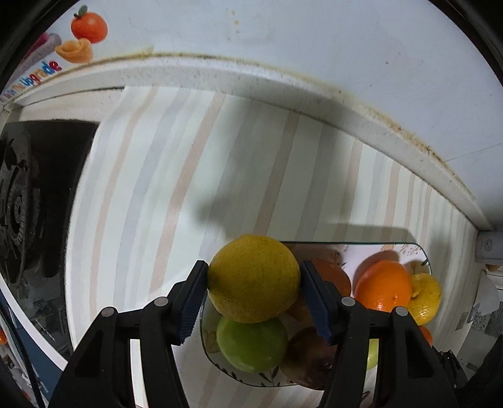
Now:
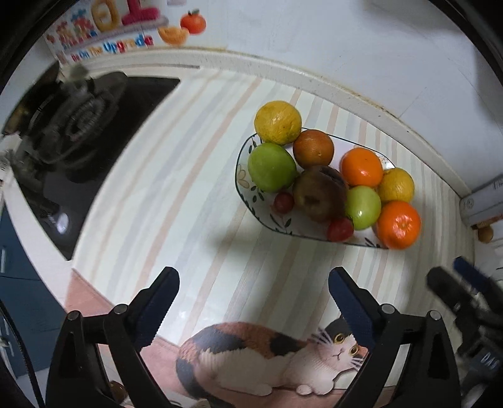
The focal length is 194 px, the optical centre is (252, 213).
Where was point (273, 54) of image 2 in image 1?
[240, 50]
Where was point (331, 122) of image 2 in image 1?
[351, 179]
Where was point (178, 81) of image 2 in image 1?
[96, 125]
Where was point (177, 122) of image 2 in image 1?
[104, 223]
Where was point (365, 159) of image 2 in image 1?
[392, 296]
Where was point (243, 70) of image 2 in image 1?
[190, 83]
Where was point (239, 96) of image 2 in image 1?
[185, 150]
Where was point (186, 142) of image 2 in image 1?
[125, 264]
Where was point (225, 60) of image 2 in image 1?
[156, 71]
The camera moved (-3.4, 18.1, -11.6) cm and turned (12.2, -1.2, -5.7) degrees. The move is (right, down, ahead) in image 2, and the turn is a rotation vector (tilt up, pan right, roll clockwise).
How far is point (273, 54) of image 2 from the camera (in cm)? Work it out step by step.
Same point in image 1: (240, 50)
Lens distortion: too large to triangulate
Depth by eye ≈ 27.0 cm
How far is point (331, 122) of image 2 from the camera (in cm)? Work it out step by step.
Same point in image 1: (351, 179)
Lens distortion: too large to triangulate
Depth by eye ≈ 30.1 cm
